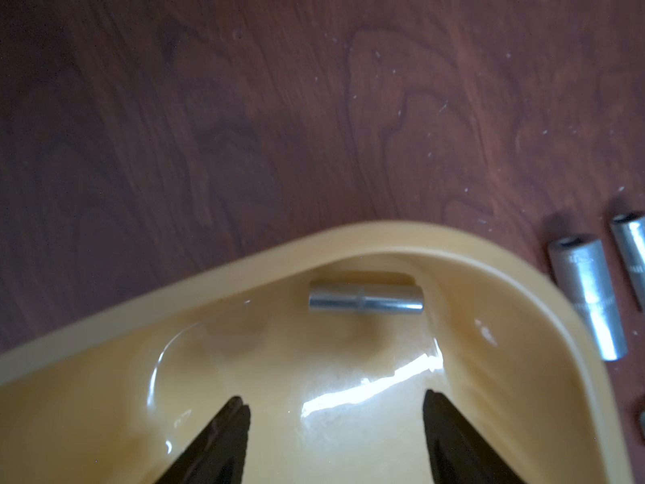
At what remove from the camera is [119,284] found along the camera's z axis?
0.421 feet

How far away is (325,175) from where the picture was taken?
0.119 m

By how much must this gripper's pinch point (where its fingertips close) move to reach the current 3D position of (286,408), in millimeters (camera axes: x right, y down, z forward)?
(-23, 21, 33)

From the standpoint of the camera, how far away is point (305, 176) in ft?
0.391

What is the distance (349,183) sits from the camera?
0.388ft

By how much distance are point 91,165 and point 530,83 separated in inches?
7.47

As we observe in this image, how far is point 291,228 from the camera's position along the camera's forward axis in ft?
0.399

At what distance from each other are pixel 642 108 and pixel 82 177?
24.1cm

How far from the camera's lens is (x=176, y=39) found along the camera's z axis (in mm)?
117

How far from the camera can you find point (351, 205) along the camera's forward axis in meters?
0.119

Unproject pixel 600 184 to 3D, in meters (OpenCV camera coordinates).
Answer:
(0.122, -0.024, 0.111)

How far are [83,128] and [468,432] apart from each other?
17.6 centimetres

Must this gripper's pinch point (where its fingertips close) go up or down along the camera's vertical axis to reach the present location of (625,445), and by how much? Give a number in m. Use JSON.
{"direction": "down", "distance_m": 0.042}

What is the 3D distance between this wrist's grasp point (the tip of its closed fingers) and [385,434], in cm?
5.2

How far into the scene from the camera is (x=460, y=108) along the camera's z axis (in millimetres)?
113

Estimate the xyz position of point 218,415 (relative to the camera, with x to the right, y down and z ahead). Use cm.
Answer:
(-3.0, 4.7, 8.0)

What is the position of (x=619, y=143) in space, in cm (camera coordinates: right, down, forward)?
(12.8, -4.0, 10.9)

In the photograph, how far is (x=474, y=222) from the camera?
0.383ft

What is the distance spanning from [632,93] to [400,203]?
0.347 ft

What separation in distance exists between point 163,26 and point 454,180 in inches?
5.32

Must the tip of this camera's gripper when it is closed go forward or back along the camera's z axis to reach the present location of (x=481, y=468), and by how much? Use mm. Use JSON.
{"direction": "back", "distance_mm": 35}

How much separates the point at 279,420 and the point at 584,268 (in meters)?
0.145
